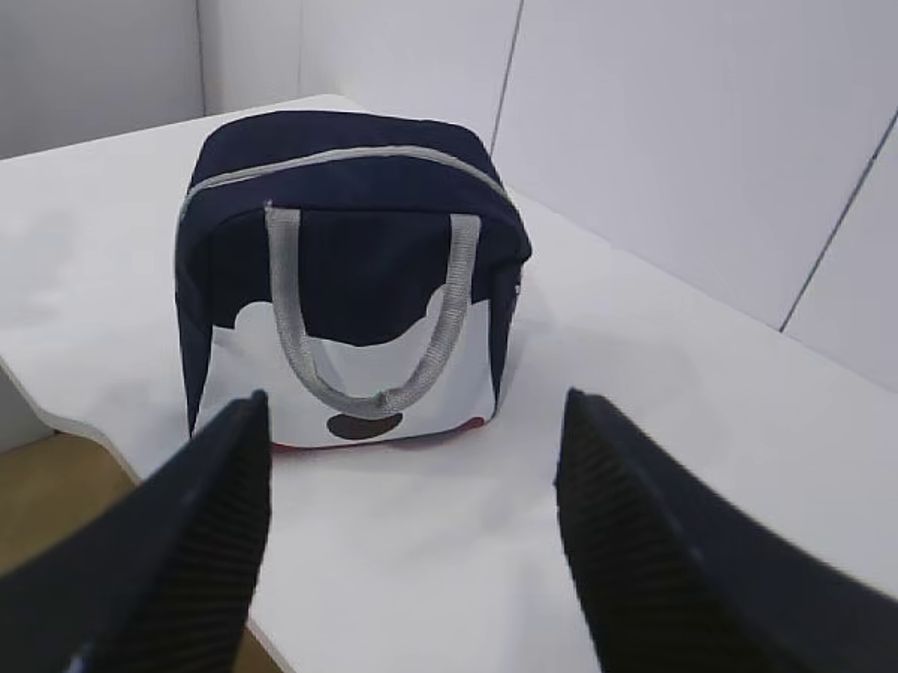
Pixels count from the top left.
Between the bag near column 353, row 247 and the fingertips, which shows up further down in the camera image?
the fingertips
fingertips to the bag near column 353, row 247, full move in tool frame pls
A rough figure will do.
3 cm to the left; 8 cm down; 31 cm forward
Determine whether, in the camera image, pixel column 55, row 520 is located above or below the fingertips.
below
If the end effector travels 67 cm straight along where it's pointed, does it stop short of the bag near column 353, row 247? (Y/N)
N
